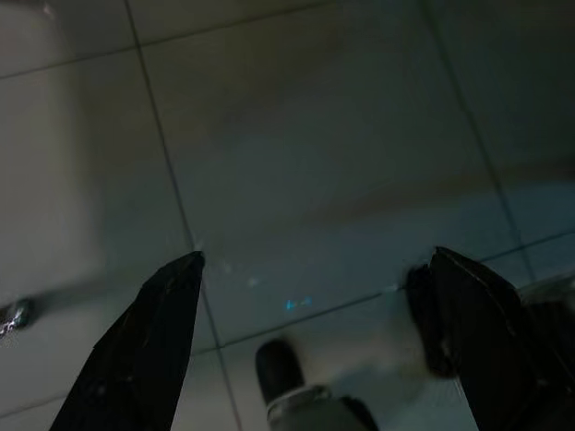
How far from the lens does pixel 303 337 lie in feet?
2.03

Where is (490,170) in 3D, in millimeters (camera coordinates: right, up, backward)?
(416, 93, -758)

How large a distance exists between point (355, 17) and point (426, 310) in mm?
626

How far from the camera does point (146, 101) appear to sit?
0.70m

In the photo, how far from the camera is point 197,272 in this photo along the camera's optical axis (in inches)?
4.07

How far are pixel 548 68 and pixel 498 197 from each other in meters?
0.34

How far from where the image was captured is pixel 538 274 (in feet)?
2.21

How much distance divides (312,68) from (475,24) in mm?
379

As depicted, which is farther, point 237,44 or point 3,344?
point 237,44

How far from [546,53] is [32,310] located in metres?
1.14

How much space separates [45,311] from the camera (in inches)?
23.63

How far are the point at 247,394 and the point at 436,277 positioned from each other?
571 millimetres

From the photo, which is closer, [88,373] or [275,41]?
[88,373]

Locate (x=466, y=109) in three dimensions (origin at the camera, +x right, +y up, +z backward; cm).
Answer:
(38.3, 22.8, -79.2)

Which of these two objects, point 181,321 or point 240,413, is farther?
point 240,413

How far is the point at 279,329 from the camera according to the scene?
0.62 m

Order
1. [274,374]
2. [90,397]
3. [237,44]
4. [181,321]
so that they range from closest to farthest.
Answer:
[90,397]
[181,321]
[274,374]
[237,44]

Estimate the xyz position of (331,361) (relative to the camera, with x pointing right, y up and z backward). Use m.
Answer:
(0.073, -0.240, -0.614)

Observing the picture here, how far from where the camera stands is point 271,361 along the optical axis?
23.33 inches

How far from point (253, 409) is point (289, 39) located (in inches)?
28.39

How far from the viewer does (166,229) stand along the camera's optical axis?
64.4 cm

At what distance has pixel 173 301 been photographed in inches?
3.42

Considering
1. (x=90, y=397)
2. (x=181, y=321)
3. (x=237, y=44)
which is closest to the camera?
(x=90, y=397)
